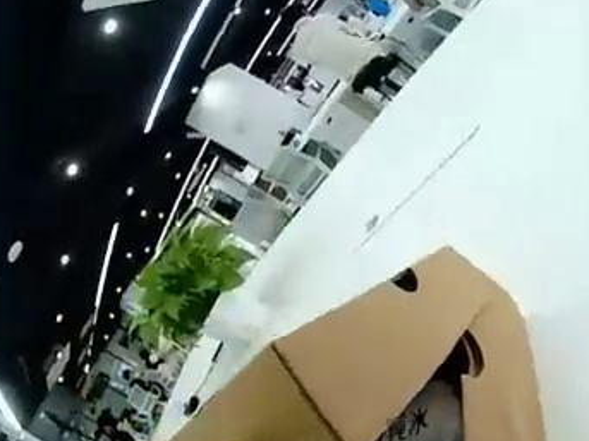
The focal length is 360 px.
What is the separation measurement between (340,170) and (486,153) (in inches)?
28.22

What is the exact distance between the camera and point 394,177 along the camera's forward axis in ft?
2.144

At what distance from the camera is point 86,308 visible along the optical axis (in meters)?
4.837

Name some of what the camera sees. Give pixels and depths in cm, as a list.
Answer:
- shoe box (387,359): 11.3 cm

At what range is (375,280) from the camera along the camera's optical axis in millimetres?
482

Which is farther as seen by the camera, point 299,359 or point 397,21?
point 397,21

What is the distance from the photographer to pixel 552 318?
198 mm

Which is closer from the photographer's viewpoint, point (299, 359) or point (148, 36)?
point (299, 359)

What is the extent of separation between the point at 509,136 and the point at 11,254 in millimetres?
3836

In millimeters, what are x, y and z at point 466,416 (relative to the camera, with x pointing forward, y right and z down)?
(124, 75, 79)

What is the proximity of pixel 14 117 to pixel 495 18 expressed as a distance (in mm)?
2855

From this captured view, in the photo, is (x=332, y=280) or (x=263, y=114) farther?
(x=263, y=114)

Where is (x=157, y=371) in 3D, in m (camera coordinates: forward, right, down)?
(5.171, -2.232, 2.381)

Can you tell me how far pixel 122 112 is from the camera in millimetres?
3601

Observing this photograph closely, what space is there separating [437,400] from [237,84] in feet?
20.440

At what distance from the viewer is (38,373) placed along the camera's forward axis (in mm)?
3776

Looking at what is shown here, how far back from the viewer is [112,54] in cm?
276.2

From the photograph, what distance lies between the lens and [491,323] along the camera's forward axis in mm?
172
